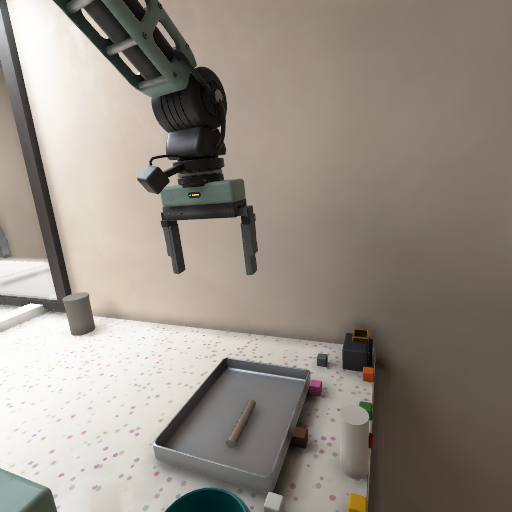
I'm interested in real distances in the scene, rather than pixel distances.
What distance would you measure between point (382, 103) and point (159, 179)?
0.51m

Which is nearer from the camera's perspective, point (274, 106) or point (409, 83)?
point (409, 83)

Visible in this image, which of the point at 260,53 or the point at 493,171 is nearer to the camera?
the point at 493,171

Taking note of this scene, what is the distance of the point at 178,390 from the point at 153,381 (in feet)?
0.25

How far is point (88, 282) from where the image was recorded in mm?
1084

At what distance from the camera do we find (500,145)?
59.5cm

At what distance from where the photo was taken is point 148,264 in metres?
0.97

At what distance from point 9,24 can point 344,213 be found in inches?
43.15

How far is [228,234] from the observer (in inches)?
33.33

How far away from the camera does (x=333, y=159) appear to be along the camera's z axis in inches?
27.82

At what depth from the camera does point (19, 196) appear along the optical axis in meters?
1.09

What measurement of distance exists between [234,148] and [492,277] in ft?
2.06

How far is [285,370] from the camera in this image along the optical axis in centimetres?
68.1

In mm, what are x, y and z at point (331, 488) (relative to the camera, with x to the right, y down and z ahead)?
(104, 319, 441)

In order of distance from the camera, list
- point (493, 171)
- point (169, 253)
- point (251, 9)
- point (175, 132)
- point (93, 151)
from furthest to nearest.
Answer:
point (93, 151), point (251, 9), point (493, 171), point (169, 253), point (175, 132)

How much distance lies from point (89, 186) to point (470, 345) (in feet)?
3.58

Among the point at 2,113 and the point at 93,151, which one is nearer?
the point at 93,151

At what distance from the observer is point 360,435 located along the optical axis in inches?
17.11

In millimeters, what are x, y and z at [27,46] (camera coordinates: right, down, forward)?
(-663, -608, 932)

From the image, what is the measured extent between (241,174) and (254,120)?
0.416 ft

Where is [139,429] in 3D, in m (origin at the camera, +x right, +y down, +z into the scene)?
(-0.209, 0.311, 0.576)

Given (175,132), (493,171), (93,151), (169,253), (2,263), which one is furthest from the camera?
(2,263)

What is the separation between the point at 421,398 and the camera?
30.22 inches
